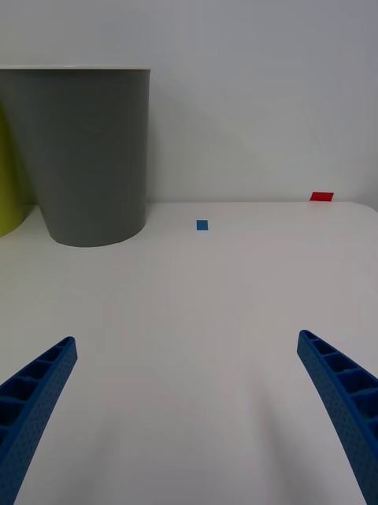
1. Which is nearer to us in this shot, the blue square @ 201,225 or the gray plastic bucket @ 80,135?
The gray plastic bucket, I think.
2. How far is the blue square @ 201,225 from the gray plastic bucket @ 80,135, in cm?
It's about 23.6 cm.
